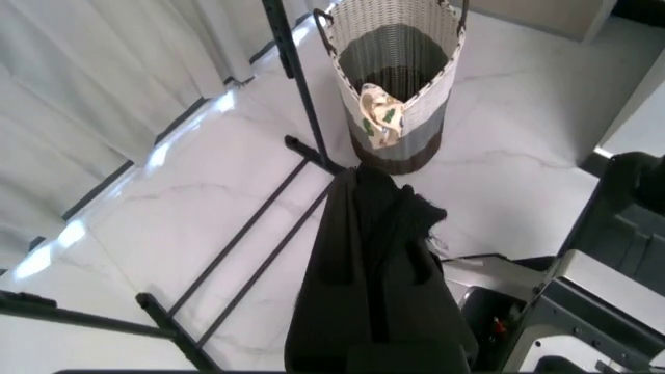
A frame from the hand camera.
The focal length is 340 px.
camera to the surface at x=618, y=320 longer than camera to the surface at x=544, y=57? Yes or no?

No

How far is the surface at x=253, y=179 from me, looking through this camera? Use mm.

Approximately 1242 mm.

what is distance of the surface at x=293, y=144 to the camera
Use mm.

Somewhere near 1256 mm.

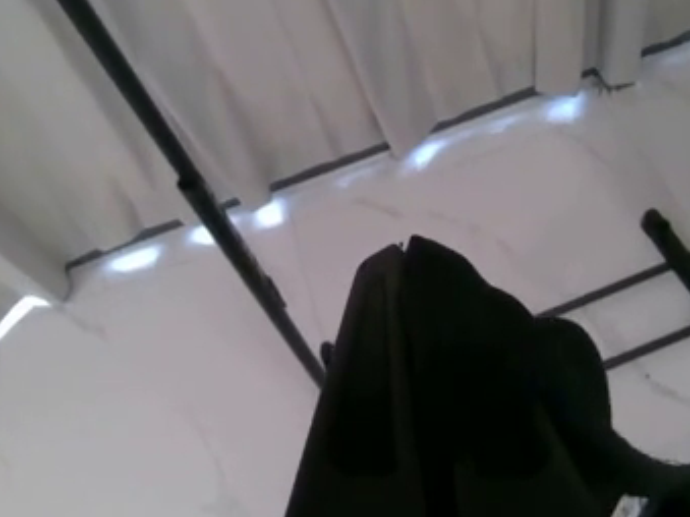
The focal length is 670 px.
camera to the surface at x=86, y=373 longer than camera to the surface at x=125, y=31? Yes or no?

Yes

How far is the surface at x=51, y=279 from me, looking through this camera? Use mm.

Approximately 1627 mm.

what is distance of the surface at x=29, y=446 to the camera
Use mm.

Somewhere near 1441 mm.

